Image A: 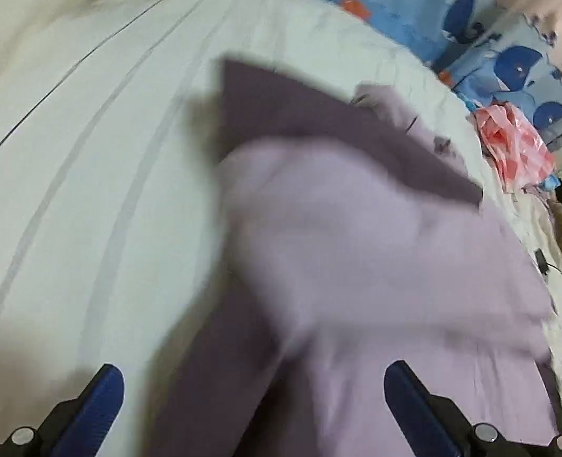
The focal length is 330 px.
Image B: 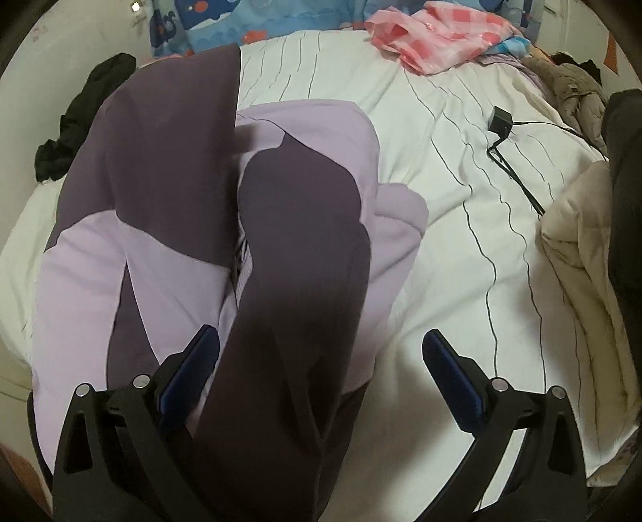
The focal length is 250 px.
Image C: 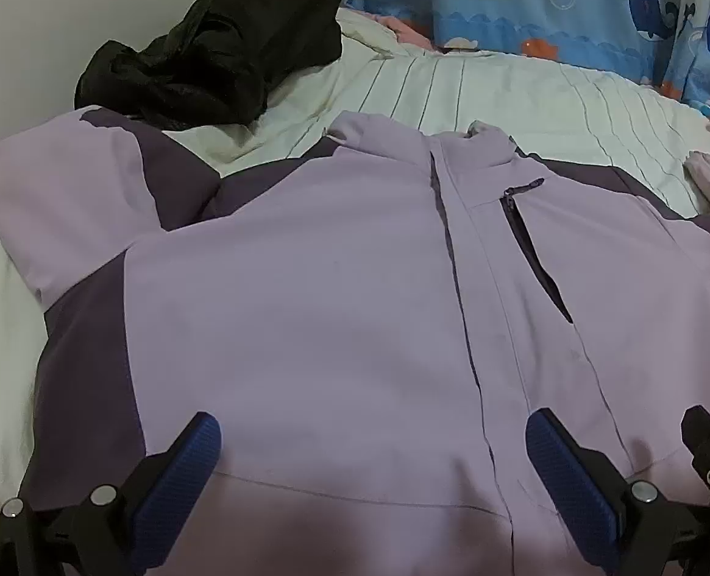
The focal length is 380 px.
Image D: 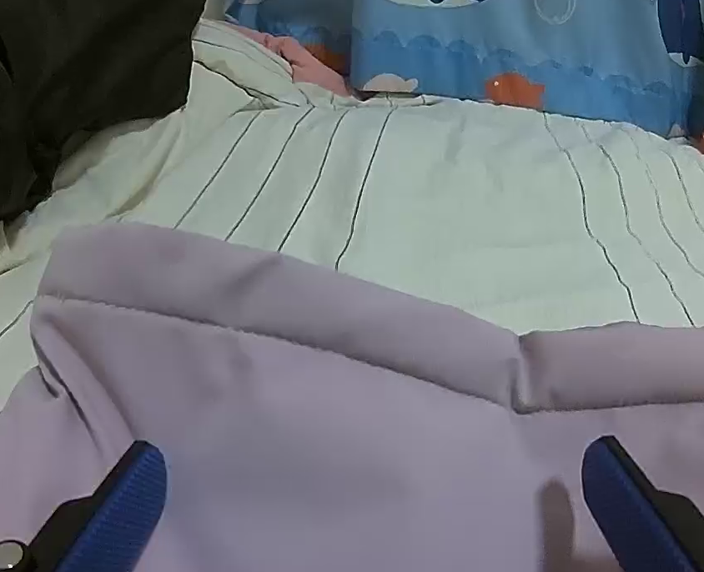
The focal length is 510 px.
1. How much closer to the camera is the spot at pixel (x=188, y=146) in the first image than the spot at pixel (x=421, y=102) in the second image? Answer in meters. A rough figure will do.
0.12
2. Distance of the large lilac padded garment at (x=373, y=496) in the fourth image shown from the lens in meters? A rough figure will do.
0.11
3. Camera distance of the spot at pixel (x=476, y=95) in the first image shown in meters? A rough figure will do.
0.90
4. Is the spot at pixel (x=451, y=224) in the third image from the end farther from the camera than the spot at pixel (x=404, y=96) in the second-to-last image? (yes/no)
no
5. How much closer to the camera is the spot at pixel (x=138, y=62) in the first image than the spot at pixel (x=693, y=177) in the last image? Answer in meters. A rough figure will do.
0.30
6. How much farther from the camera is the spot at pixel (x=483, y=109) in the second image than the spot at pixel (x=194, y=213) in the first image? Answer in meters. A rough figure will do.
0.13
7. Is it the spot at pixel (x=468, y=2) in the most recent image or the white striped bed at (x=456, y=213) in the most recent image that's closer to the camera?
white striped bed at (x=456, y=213) in the most recent image
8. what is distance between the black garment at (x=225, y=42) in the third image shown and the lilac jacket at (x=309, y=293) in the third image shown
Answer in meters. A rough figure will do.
0.45
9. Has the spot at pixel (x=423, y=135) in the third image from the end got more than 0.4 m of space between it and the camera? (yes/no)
no
